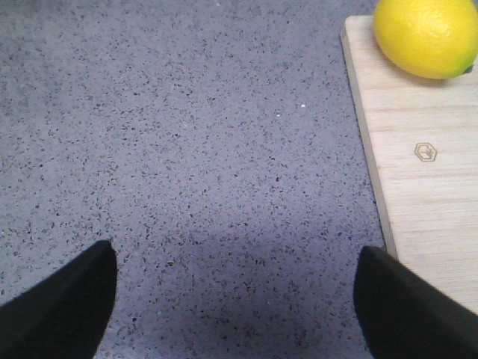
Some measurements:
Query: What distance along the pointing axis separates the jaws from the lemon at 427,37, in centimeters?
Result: 18 centimeters
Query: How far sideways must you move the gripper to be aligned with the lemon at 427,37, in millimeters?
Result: 139 millimeters to the right
